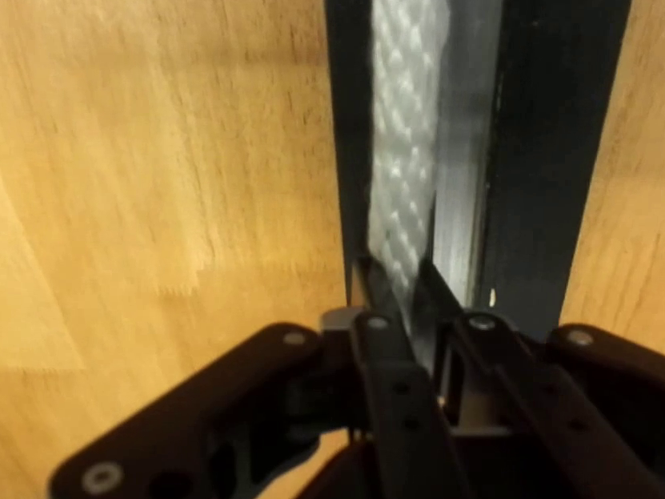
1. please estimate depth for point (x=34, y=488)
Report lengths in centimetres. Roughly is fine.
41 centimetres.
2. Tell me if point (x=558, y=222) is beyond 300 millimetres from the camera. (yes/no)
No.
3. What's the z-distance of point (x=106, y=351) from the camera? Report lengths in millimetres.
309 millimetres.
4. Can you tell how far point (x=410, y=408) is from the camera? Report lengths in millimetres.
94 millimetres.
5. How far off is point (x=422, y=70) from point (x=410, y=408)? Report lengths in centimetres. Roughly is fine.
7 centimetres.
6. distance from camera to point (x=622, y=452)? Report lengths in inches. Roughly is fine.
3 inches.
